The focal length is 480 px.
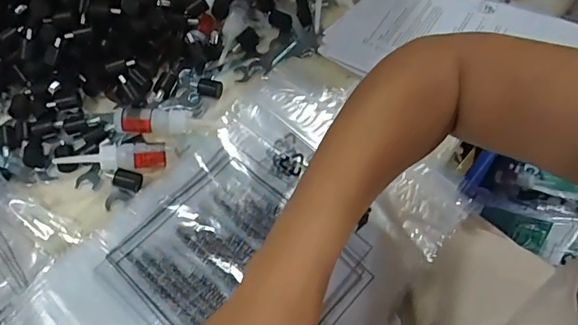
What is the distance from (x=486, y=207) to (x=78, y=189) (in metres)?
0.771

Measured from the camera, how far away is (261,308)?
233 millimetres

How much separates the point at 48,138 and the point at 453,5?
1.625 feet

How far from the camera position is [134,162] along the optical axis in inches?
18.63

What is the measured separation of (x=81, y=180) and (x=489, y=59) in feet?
1.292

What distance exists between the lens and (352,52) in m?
0.558

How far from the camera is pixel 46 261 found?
1.430 feet

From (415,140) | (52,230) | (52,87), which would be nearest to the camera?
(415,140)

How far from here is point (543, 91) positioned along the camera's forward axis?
1.000 ft

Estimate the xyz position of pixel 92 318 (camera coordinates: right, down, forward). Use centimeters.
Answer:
(-16.9, 13.5, 41.5)

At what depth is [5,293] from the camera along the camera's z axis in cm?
43.0

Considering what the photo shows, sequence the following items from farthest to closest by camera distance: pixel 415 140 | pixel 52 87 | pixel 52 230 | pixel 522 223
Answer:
pixel 522 223
pixel 52 87
pixel 52 230
pixel 415 140

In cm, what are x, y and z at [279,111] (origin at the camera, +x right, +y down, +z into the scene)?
(-1.0, -5.4, 50.4)

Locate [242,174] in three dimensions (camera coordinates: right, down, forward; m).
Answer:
(-0.046, 0.012, 0.484)

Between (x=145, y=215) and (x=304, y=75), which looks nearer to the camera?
(x=145, y=215)

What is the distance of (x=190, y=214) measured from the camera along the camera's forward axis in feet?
1.503

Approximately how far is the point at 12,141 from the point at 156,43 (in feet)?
0.602

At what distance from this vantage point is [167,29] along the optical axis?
552 millimetres

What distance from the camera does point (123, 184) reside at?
0.473 m

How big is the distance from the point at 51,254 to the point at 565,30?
1.981 ft

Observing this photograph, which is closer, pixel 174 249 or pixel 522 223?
pixel 174 249

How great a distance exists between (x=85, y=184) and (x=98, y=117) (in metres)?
0.076

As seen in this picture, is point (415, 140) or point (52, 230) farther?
point (52, 230)
